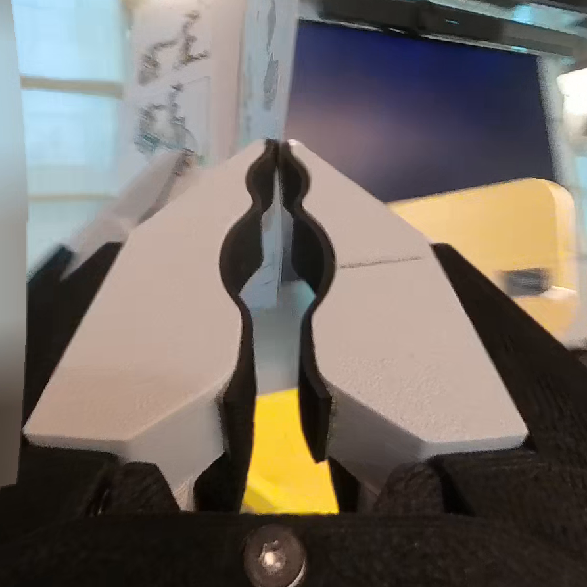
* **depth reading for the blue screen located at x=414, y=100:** 205 centimeters
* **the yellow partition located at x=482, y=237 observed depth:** 83 centimeters
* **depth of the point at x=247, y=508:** 63 centimeters
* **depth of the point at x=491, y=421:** 7 centimeters
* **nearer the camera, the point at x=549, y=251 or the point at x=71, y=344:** the point at x=71, y=344
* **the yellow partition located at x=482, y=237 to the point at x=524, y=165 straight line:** 174 centimeters
